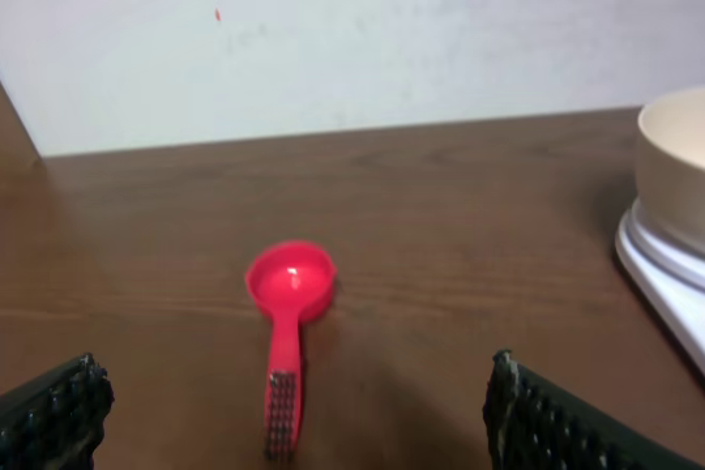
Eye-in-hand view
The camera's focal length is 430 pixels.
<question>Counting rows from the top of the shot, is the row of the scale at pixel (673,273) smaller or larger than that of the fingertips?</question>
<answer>smaller</answer>
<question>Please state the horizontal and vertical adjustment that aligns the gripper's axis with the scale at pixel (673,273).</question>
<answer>9.3 inches to the right / 2.6 inches down</answer>
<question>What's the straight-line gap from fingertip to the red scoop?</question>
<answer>9.7 inches</answer>
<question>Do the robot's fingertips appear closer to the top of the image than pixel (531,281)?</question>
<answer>no</answer>
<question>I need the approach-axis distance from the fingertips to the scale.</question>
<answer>6.2 inches</answer>
